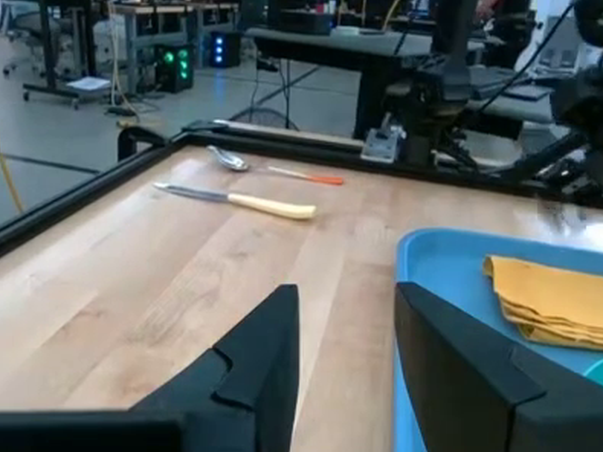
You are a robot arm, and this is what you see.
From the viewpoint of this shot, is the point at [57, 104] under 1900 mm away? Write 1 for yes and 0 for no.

0

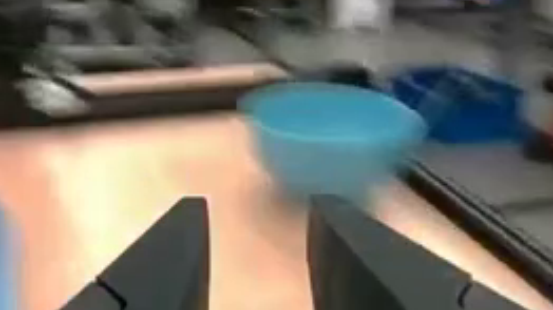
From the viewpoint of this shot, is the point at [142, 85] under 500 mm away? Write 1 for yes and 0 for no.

0

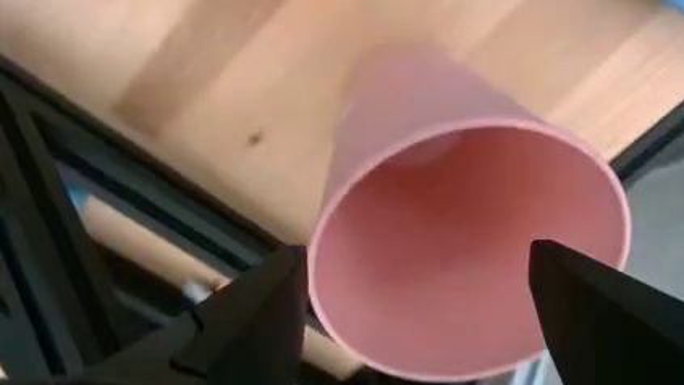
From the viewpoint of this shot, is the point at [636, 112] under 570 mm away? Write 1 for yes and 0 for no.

1

